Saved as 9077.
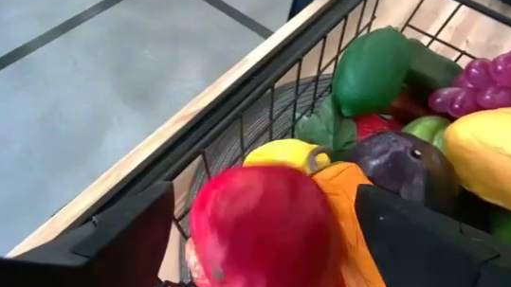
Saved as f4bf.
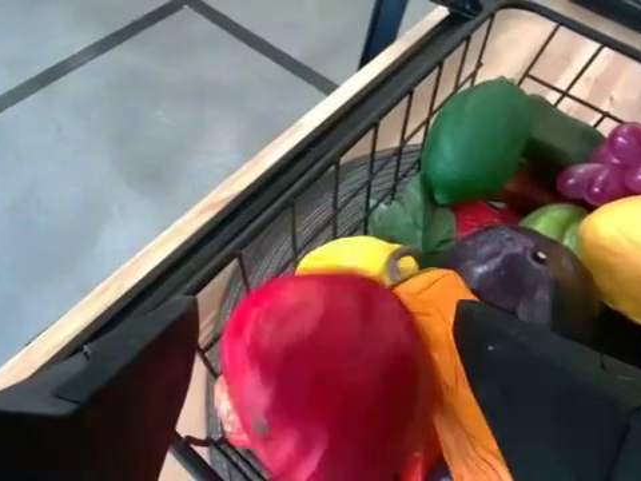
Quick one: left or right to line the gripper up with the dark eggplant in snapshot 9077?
right

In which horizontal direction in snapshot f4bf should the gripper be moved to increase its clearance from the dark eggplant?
left

